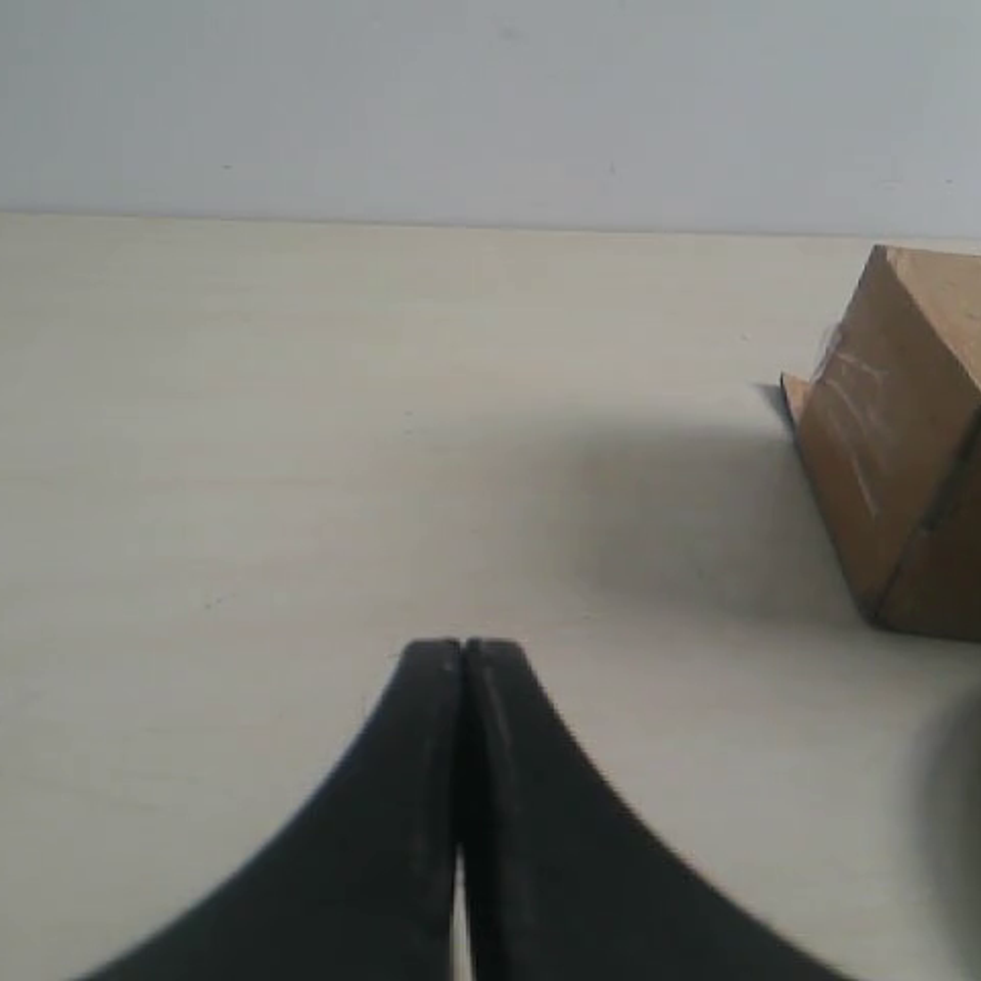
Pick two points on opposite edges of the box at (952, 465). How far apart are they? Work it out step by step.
Actual size ≈ 16.7 cm
Opposite edges: (952, 254), (952, 638)
Size in the image = 638 - 254 = 384 px
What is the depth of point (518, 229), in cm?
70.1
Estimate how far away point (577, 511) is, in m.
0.445
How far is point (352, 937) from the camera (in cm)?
6.2
